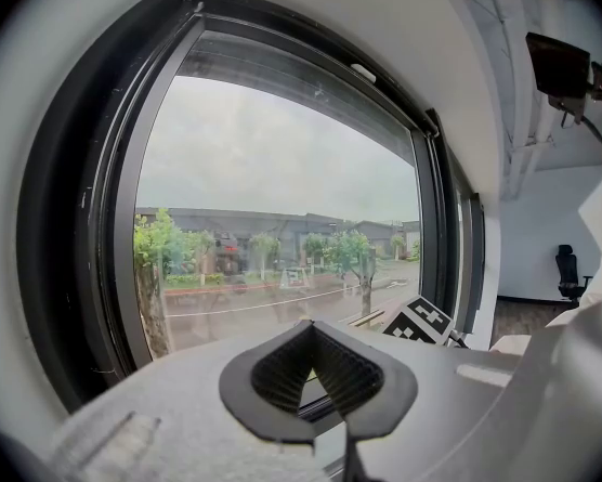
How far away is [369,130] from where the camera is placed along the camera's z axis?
417 millimetres

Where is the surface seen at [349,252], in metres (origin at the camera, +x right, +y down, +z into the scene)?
(0.120, 0.030, 0.398)

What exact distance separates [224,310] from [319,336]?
24.2 centimetres

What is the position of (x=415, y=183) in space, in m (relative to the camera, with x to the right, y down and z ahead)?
(0.440, -0.225, 0.535)

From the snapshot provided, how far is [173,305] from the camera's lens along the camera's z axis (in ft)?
0.744

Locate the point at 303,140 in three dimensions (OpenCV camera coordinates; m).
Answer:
(0.004, -0.220, 0.324)

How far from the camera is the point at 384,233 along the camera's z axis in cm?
45.9

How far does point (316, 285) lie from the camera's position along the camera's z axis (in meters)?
0.355

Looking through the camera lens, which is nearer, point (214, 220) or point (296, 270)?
point (214, 220)

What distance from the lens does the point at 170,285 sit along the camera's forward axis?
0.744 feet

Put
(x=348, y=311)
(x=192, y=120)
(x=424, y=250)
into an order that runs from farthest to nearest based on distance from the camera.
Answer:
(x=424, y=250) > (x=348, y=311) > (x=192, y=120)

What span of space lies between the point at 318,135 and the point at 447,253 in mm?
578

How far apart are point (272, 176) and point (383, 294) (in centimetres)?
45.4

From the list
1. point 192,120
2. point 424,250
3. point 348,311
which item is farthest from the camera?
point 424,250

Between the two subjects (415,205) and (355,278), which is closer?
(355,278)

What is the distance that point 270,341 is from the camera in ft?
0.254

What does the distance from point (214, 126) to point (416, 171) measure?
2.225 ft

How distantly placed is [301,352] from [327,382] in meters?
0.027

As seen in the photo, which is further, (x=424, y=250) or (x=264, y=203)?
(x=424, y=250)

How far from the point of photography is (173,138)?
0.686 feet

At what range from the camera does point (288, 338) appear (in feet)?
0.267

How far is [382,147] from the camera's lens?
1.466 ft

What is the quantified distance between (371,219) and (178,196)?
1.462 ft
